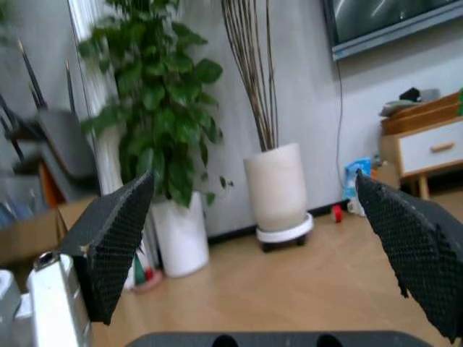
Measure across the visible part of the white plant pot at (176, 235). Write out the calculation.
Real size ≈ 35.0 cm
Edge pixels: (157, 240), (205, 230)
Size in the image = √((205 − 157)² + (240 − 230)²) = 49 px
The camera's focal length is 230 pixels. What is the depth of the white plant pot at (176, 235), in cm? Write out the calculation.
Distance = focal length × real size / size in the image = 230 × 35.0 / 49 = 164.3 cm
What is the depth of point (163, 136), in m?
1.553
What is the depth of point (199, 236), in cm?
172.8
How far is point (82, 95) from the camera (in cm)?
229.7
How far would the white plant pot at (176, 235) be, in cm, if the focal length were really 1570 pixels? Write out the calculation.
Distance = focal length × real size / size in the image = 1570 × 35.0 / 49 = 1121.4 cm
